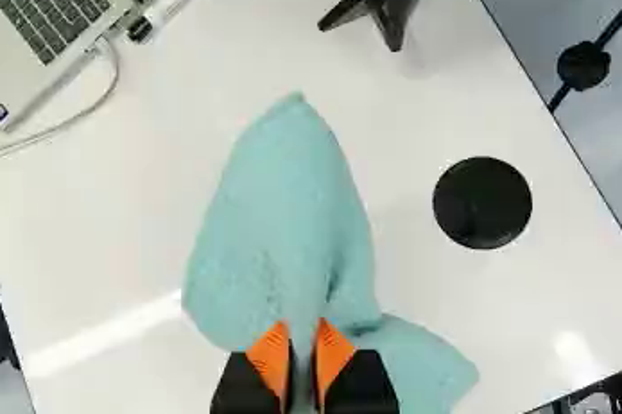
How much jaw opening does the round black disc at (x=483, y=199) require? 8.8 cm
